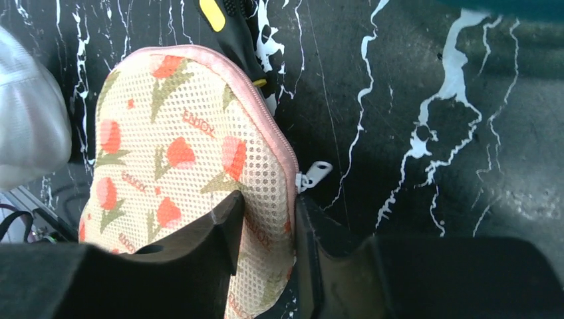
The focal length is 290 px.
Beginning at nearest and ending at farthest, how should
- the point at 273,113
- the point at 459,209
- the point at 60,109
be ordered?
the point at 459,209 → the point at 273,113 → the point at 60,109

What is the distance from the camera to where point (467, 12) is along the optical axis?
0.367ft

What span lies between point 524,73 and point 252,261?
14.1 centimetres

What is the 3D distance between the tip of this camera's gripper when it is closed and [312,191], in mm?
33

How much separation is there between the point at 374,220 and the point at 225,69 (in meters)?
0.109

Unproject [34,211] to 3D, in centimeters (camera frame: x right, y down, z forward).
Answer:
(-40.9, 8.1, 47.0)

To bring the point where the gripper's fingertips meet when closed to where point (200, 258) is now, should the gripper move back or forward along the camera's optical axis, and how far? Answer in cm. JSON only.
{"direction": "back", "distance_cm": 7.8}

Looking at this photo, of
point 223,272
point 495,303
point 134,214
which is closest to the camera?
point 495,303

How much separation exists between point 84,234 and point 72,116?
160 mm

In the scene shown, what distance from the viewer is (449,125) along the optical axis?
12.5cm

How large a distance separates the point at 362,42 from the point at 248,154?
0.076 m

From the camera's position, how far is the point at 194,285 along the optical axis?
0.065 meters

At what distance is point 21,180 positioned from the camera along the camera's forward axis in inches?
11.64

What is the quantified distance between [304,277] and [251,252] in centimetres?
5.6

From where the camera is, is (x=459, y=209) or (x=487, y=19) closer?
(x=487, y=19)

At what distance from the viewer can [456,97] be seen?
12.1 cm

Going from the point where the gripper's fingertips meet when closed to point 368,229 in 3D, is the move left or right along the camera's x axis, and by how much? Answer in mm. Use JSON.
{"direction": "right", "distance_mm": 55}

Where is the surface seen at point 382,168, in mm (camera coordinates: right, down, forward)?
(50, 3, 145)

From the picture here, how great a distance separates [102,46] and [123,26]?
4.1 cm

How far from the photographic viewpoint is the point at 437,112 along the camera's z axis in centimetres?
12.6

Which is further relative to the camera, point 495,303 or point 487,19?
point 487,19

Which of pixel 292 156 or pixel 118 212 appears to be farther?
pixel 118 212

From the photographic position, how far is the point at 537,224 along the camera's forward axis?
0.379ft

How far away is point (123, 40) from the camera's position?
9.32 inches

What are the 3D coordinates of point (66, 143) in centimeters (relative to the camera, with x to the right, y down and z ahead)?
(-23.3, -2.1, 30.8)

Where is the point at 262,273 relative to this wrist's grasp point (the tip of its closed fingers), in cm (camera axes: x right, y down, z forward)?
(-0.2, 3.9, -0.3)

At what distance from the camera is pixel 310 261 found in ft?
0.255
